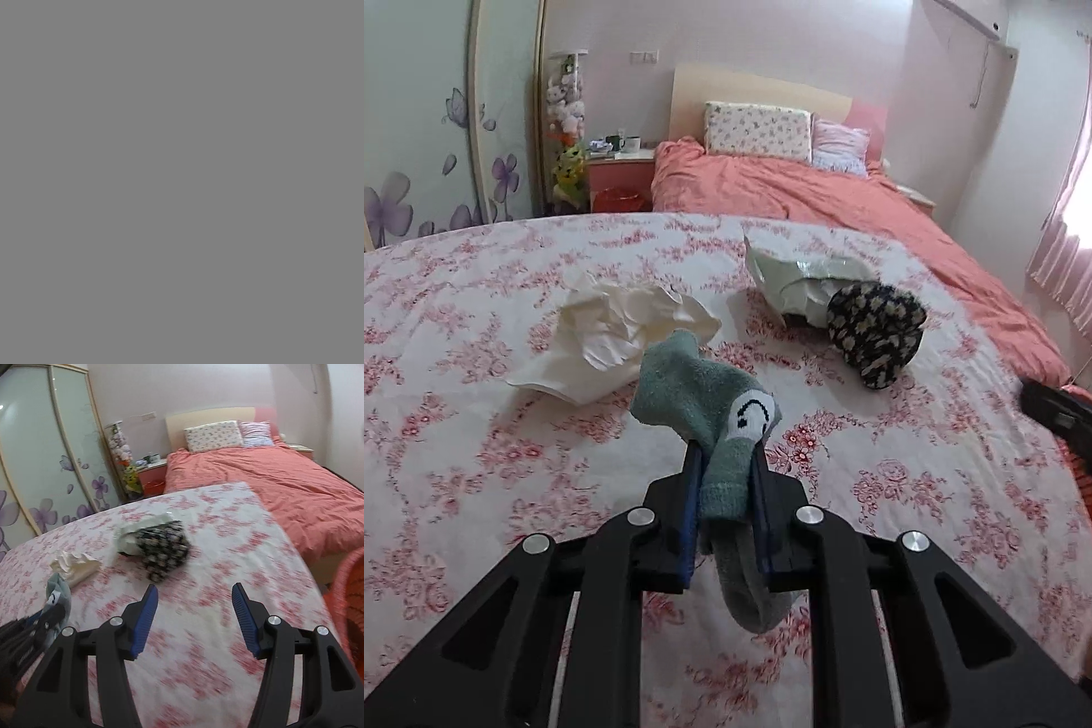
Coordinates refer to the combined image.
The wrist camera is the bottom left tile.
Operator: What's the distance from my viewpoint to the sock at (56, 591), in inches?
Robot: Around 6.4 inches
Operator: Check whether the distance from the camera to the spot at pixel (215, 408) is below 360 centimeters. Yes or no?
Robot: Yes
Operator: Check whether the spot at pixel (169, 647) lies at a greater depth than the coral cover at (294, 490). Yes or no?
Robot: No
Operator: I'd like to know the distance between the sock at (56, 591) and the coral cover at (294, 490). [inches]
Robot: Around 44.0 inches
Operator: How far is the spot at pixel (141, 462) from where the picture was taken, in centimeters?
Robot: Around 194.0 centimeters
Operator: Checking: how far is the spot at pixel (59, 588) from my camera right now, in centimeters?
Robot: Around 16.8 centimeters
